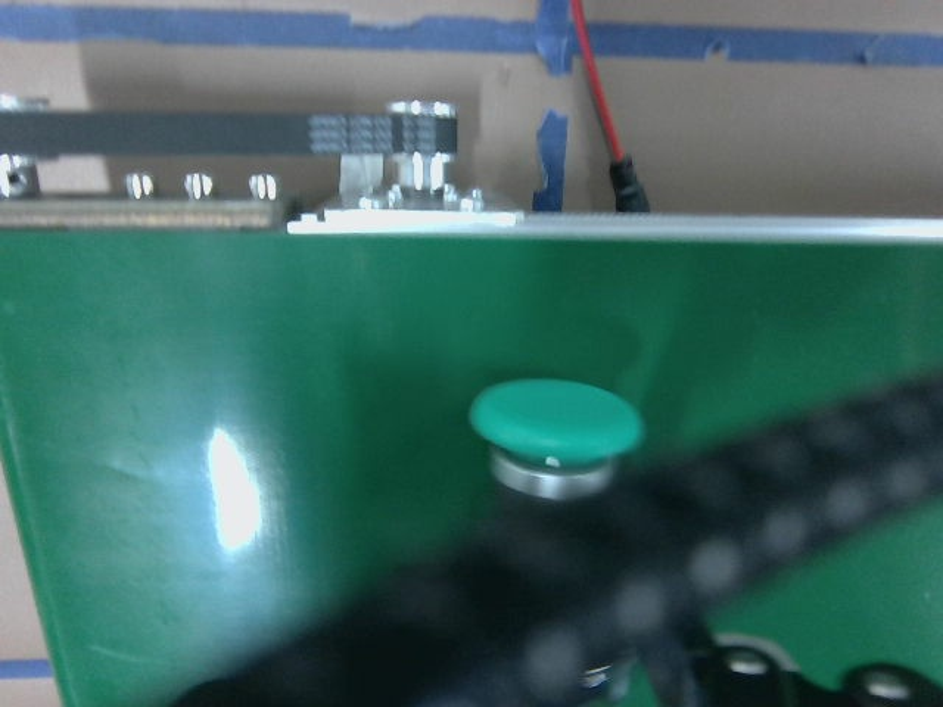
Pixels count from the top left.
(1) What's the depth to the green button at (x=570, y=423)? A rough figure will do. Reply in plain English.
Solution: The distance from the camera to the green button at (x=570, y=423) is 16 centimeters.
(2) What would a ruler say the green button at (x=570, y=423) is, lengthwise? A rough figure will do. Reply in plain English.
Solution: The actual length of the green button at (x=570, y=423) is close to 4 centimeters.
